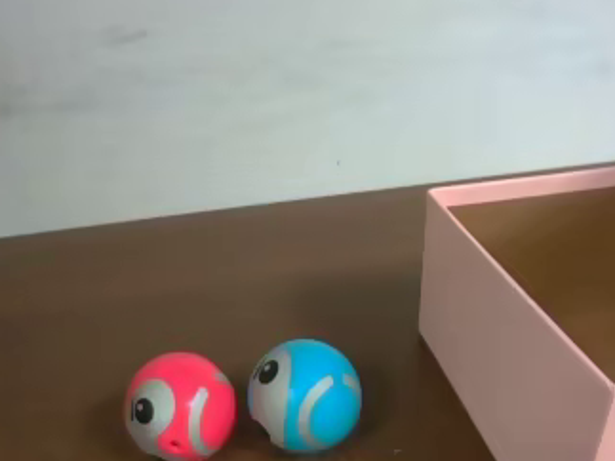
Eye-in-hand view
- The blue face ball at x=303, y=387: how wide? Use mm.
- 52 mm
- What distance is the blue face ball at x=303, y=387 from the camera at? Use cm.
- 30.2 cm
